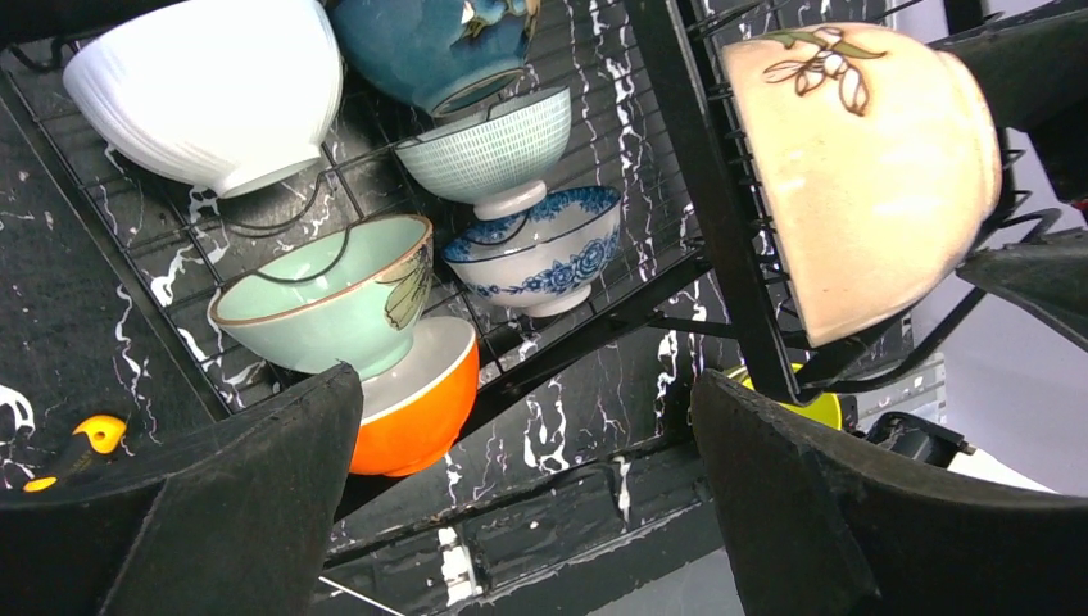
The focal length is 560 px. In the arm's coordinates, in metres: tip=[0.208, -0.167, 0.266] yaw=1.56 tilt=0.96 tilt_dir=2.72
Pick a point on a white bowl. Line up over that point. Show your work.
White bowl: pixel (205, 84)
Going straight down, the gripper lands at: (386, 342)
Gap right in the image ≈ -0.077 m
Gap up in the image ≈ 0.113 m
Image right, in the arm's axes = (cos(yaw), sin(yaw)) = (cos(1.56), sin(1.56)) = (0.011, 1.000)
Image up, in the arm's axes = (-sin(yaw), cos(yaw)) = (-1.000, 0.011)
Move = gap right · image right + gap up · image up = -0.077 · (0.011, 1.000) + 0.113 · (-1.000, 0.011) = (-0.114, -0.076) m
Target = tip + move = (0.208, -0.167) + (-0.114, -0.076) = (0.094, -0.243) m
Distance to move = √((-0.114)² + (-0.076)²) = 0.137 m
Lined up already (within 0.02 m)? 0.137 ≥ 0.02, so no
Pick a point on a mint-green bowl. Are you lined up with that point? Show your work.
Mint-green bowl: pixel (341, 317)
Going straight down, the gripper lands at: (386, 342)
Gap right in the image ≈ -0.023 m
Gap up in the image ≈ 0.013 m
Image right, in the arm's axes = (cos(yaw), sin(yaw)) = (cos(1.56), sin(1.56)) = (0.011, 1.000)
Image up, in the arm's axes = (-sin(yaw), cos(yaw)) = (-1.000, 0.011)
Move = gap right · image right + gap up · image up = -0.023 · (0.011, 1.000) + 0.013 · (-1.000, 0.011) = (-0.013, -0.023) m
Target = tip + move = (0.208, -0.167) + (-0.013, -0.023) = (0.195, -0.190) m
Distance to move = √((-0.013)² + (-0.023)²) = 0.026 m
Lined up (within 0.02 m)? 0.026 ≥ 0.02, so no
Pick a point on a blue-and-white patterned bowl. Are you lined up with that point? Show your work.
Blue-and-white patterned bowl: pixel (530, 257)
Going straight down, the gripper lands at: (386, 342)
Gap right in the image ≈ 0.078 m
Gap up in the image ≈ 0.044 m
Image right, in the arm's axes = (cos(yaw), sin(yaw)) = (cos(1.56), sin(1.56)) = (0.011, 1.000)
Image up, in the arm's axes = (-sin(yaw), cos(yaw)) = (-1.000, 0.011)
Move = gap right · image right + gap up · image up = 0.078 · (0.011, 1.000) + 0.044 · (-1.000, 0.011) = (-0.043, 0.078) m
Target = tip + move = (0.208, -0.167) + (-0.043, 0.078) = (0.165, -0.089) m
Distance to move = √((-0.043)² + 0.078²) = 0.089 m
Lined up (within 0.02 m)? 0.089 ≥ 0.02, so no
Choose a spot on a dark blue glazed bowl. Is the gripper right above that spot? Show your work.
Dark blue glazed bowl: pixel (440, 50)
Going straight down, the gripper lands at: (386, 342)
Gap right in the image ≈ 0.026 m
Gap up in the image ≈ 0.146 m
Image right, in the arm's axes = (cos(yaw), sin(yaw)) = (cos(1.56), sin(1.56)) = (0.011, 1.000)
Image up, in the arm's axes = (-sin(yaw), cos(yaw)) = (-1.000, 0.011)
Move = gap right · image right + gap up · image up = 0.026 · (0.011, 1.000) + 0.146 · (-1.000, 0.011) = (-0.146, 0.028) m
Target = tip + move = (0.208, -0.167) + (-0.146, 0.028) = (0.062, -0.139) m
Distance to move = √((-0.146)² + 0.028²) = 0.149 m
Lined up (within 0.02 m)? 0.149 ≥ 0.02, so no
